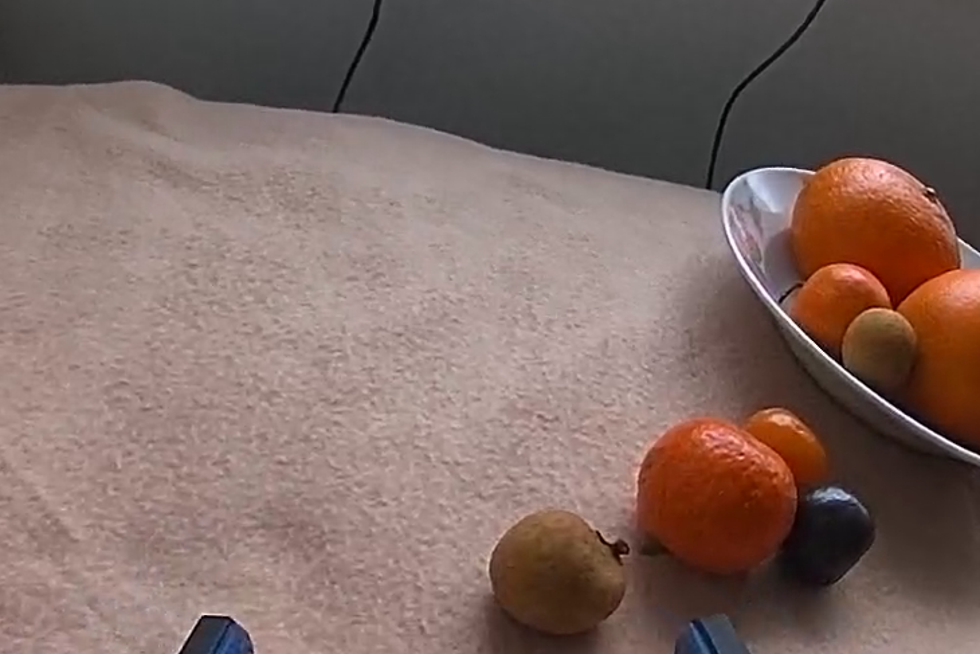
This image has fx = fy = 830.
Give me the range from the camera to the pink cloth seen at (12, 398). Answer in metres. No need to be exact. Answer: 0.19m.
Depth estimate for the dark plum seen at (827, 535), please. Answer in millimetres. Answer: 196mm.
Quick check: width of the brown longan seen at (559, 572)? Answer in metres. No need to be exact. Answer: 0.03m.
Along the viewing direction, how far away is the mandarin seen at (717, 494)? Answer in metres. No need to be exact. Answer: 0.19m.
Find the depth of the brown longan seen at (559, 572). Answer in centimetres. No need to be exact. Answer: 17cm.
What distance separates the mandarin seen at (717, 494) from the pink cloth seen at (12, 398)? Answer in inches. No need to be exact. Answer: 7in.
